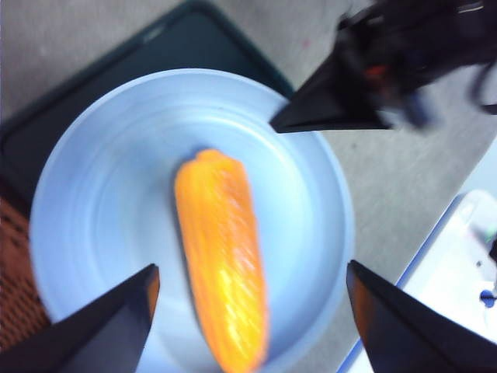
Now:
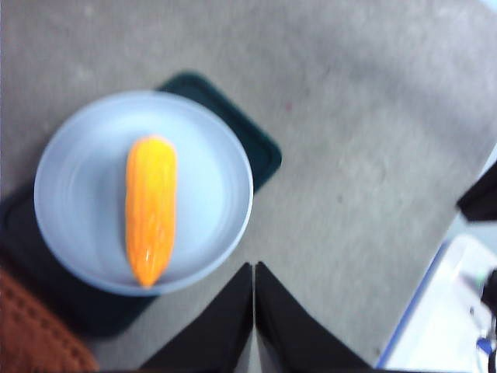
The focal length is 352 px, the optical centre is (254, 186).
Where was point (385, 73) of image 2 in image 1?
hidden
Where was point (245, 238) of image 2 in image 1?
hidden
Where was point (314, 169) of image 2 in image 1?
hidden
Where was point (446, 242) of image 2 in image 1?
[460, 195]
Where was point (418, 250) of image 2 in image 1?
[430, 202]
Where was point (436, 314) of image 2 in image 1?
[444, 265]
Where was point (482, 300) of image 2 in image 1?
[490, 254]
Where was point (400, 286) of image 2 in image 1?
[409, 236]
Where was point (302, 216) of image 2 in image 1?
hidden
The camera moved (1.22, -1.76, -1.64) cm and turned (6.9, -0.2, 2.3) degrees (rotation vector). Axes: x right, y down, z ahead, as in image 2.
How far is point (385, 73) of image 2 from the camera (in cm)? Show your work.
Match in image 1: hidden, so can't triangulate
Depth ≈ 52.4 cm
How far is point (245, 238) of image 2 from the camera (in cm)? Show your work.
Match in image 1: hidden, so can't triangulate
Depth ≈ 37.9 cm
